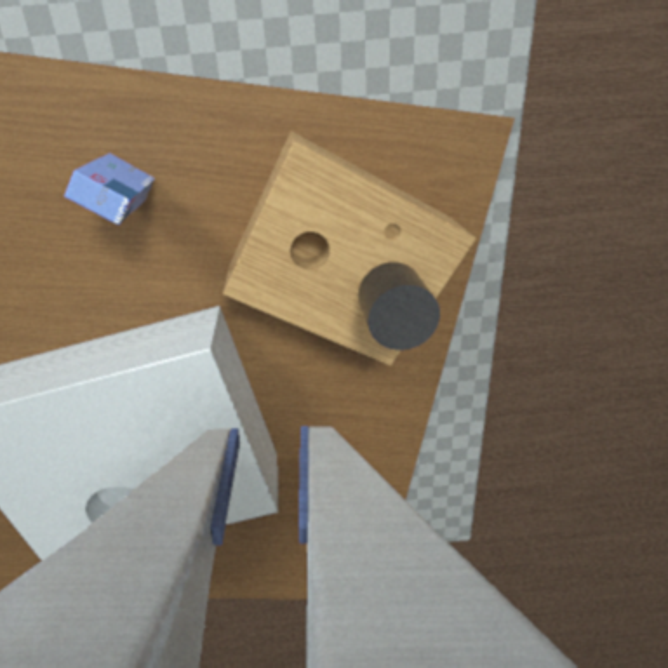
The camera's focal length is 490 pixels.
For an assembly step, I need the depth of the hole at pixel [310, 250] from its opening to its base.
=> 2.0 centimetres
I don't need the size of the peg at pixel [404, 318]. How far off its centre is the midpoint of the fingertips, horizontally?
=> 7.8 centimetres
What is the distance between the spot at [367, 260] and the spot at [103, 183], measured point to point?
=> 13.9 centimetres
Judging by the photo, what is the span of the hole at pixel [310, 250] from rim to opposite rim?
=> 2.2 centimetres
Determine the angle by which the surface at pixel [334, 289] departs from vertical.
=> 90°
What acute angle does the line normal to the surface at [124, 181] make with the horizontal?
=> 0°
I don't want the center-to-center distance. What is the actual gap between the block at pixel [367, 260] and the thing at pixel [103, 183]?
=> 6.0 centimetres
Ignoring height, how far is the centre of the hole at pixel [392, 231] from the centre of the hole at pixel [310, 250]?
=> 4.5 centimetres
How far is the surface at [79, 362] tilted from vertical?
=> 0°
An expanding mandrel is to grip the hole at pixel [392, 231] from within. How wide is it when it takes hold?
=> 0.9 centimetres
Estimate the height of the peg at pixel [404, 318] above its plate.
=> 3.4 centimetres
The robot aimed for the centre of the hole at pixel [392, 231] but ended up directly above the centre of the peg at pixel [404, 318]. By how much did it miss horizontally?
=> 3.5 centimetres
